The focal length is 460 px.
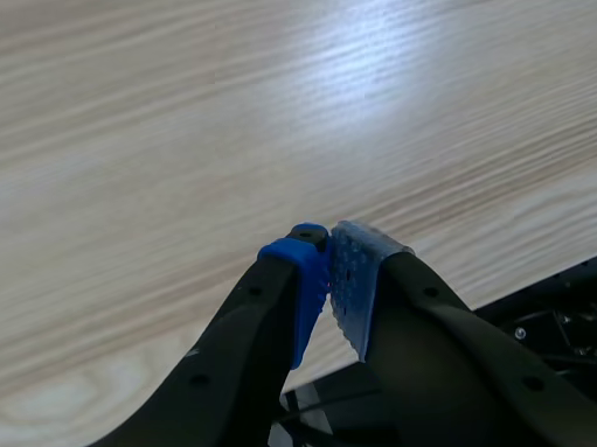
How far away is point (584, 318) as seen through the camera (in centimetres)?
38.3

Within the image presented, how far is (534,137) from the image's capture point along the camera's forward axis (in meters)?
0.201

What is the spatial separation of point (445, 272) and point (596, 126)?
97mm

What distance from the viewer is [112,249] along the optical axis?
0.181 metres

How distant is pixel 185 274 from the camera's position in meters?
0.181

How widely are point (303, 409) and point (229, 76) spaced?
300 millimetres

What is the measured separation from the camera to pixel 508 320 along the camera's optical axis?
0.401 metres

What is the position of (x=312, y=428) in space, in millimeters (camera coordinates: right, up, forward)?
(12, -177, 393)

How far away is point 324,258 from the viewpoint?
4.42 inches

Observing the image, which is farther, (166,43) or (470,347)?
(166,43)

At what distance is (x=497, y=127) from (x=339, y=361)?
12.1cm

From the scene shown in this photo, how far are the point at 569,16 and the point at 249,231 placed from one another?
179mm

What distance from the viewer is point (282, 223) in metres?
0.187

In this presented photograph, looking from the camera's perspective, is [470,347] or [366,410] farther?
[366,410]

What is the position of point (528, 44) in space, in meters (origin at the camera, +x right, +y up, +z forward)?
(0.105, 0.082, 0.209)

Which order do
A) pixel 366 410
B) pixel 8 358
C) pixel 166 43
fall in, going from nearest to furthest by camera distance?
pixel 8 358 → pixel 166 43 → pixel 366 410

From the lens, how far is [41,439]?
16.6 cm

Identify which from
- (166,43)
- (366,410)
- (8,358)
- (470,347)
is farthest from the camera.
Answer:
(366,410)

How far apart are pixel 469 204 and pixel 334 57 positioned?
0.282 ft

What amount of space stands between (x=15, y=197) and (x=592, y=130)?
24.7cm

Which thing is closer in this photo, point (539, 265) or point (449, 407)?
point (449, 407)

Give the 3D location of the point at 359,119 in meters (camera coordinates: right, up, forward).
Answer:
(0.026, 0.044, 0.197)

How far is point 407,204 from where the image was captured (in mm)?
191
